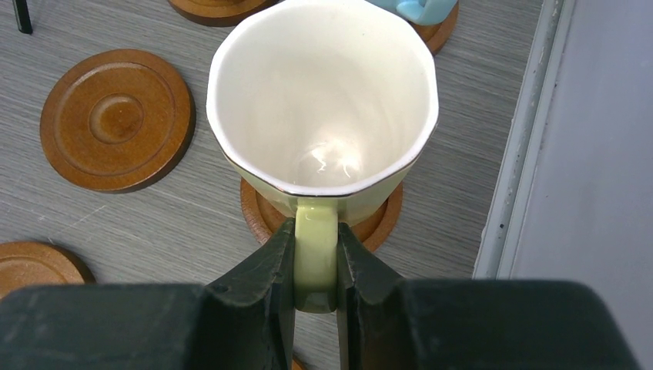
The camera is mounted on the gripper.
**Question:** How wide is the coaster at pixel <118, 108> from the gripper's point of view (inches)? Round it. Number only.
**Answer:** 4

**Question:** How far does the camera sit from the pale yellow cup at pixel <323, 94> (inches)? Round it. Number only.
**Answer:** 6

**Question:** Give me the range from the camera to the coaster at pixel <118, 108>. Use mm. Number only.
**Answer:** 245

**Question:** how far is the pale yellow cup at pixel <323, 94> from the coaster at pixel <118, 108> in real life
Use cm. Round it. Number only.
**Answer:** 17

